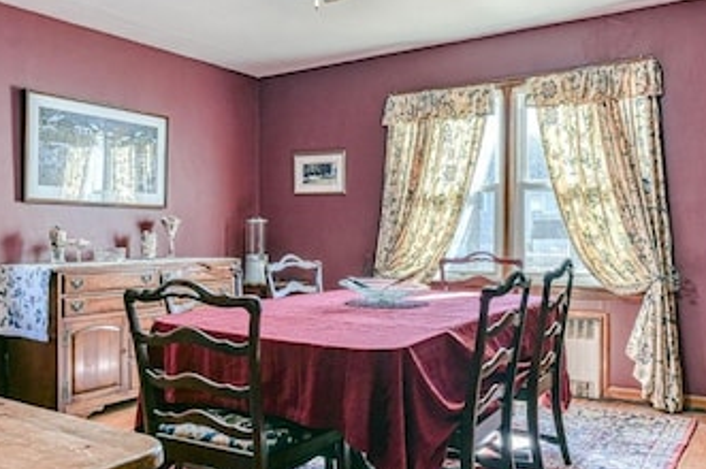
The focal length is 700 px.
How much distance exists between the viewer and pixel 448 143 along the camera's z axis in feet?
17.0

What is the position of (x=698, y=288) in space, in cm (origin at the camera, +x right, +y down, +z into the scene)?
(207, 34, 438)

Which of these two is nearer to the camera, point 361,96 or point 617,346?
point 617,346

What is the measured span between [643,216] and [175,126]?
3.33 meters

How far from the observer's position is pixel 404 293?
10.1 ft

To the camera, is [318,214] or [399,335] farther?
[318,214]

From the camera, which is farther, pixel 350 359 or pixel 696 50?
pixel 696 50

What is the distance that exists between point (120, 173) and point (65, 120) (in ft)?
1.81

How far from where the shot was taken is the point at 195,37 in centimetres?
496

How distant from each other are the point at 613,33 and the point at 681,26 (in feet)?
1.28

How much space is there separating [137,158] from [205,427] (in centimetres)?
326

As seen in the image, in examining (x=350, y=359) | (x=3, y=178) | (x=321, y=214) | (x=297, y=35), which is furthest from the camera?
(x=321, y=214)

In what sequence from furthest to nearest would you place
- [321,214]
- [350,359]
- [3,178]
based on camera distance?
[321,214], [3,178], [350,359]

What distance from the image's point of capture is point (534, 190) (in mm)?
4986

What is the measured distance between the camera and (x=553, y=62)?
4848 millimetres

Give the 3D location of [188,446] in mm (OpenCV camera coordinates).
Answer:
(-511, 658, 2086)

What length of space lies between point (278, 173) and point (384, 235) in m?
1.22

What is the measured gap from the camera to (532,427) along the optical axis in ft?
9.42

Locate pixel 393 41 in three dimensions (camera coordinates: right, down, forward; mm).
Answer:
(278, -1399, 5209)

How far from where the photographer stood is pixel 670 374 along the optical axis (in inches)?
170

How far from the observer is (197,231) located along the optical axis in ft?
18.1

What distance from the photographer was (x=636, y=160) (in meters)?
4.51

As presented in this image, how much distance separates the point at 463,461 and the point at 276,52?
156 inches
